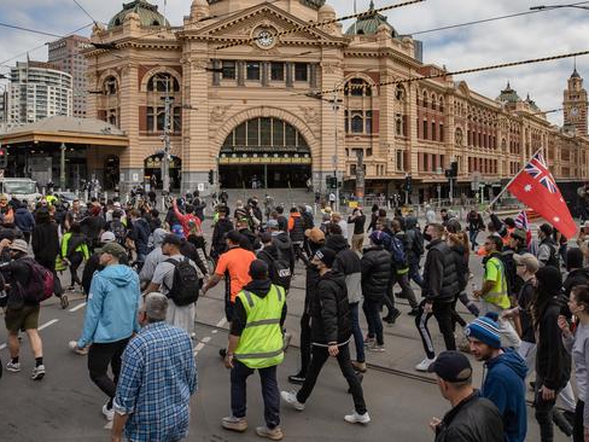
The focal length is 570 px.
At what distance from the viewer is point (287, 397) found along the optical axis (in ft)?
22.2

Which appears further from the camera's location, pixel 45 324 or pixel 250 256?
pixel 45 324

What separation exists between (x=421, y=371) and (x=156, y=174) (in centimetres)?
4977

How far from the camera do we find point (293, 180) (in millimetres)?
56117

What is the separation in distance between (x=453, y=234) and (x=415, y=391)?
9.19ft

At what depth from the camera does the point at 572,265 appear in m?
6.81

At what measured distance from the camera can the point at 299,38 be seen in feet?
169

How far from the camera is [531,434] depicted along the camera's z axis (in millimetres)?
5924

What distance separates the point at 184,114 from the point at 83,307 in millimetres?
40959

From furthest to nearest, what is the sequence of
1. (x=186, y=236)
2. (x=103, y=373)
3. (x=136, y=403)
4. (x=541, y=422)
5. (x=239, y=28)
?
(x=239, y=28) → (x=186, y=236) → (x=103, y=373) → (x=541, y=422) → (x=136, y=403)

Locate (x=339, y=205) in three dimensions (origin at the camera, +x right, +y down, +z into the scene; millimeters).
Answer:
(3536, -1176, 44051)

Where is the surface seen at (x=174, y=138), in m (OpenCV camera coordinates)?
(-10.89, -7.53, 52.56)

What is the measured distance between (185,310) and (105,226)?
24.8 ft

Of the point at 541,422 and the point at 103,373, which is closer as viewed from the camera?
the point at 541,422

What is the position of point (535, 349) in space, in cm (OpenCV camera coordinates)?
(279, 149, 641)

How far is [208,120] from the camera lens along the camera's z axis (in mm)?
50841

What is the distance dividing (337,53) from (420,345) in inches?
1812

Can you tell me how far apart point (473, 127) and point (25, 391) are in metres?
74.8

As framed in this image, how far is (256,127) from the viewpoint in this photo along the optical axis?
52.3 metres

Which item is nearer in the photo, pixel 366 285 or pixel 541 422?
pixel 541 422

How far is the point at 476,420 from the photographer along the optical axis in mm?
3179

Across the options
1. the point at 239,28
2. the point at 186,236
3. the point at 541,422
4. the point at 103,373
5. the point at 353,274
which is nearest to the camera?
the point at 541,422

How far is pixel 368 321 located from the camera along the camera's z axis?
8.93 metres
